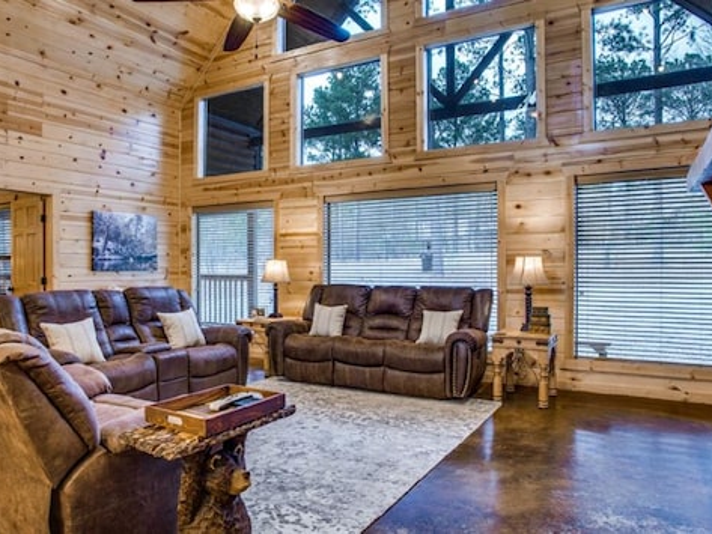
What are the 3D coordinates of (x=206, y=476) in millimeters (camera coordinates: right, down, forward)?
(-529, 740, 1910)

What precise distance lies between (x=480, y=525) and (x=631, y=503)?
2.81 ft

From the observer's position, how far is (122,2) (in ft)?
19.3

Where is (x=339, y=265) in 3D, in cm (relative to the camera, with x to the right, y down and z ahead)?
(-20, -2, 646)

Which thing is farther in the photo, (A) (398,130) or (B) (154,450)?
(A) (398,130)

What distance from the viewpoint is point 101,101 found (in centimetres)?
647

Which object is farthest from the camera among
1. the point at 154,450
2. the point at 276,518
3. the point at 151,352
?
the point at 151,352

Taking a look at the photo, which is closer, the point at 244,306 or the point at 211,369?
the point at 211,369

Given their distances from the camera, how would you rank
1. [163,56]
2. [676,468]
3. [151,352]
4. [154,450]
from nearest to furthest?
[154,450] → [676,468] → [151,352] → [163,56]

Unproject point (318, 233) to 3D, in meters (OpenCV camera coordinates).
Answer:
(-0.46, -0.40, 6.52)

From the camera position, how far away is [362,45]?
20.7ft

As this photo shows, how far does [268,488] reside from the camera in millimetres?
2853

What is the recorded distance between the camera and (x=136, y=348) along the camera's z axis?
4.60 meters

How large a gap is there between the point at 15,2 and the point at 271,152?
3045 mm

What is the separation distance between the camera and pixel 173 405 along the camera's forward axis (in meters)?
2.10

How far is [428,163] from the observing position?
5921mm

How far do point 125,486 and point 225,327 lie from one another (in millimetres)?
3238

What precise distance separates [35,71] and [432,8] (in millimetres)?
4370

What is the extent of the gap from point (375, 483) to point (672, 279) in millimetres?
3471

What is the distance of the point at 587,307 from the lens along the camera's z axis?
5251 mm

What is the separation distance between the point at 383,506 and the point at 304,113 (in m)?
5.19

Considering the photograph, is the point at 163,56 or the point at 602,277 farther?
the point at 163,56

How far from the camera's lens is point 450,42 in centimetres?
585
